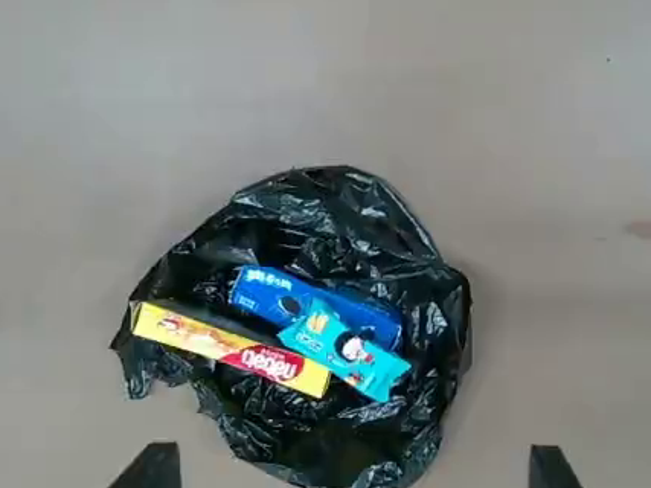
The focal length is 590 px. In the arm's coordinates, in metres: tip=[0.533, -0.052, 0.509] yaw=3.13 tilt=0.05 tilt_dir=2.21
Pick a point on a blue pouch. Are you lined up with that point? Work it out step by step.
Blue pouch: pixel (313, 310)
Going straight down, the gripper lands at: (374, 242)
Error right in the picture ≈ -0.061 m
Error up in the picture ≈ -0.068 m
Picture right, in the arm's axes = (cos(yaw), sin(yaw)) = (cos(3.13), sin(3.13)) = (-1.000, 0.012)
Picture up, in the arm's axes = (-sin(yaw), cos(yaw)) = (-0.012, -1.000)
Move = error right × picture right + error up × picture up = -0.061 × (-1.000, 0.012) + (-0.068) × (-0.012, -1.000) = (0.062, 0.067) m
Goal = tip + move = (0.533, -0.052) + (0.062, 0.067) = (0.595, 0.015) m
Length of the move = √(0.062² + 0.067²) = 0.091 m
Lined up (within 0.02 m)? 0.091 ≥ 0.02, so no
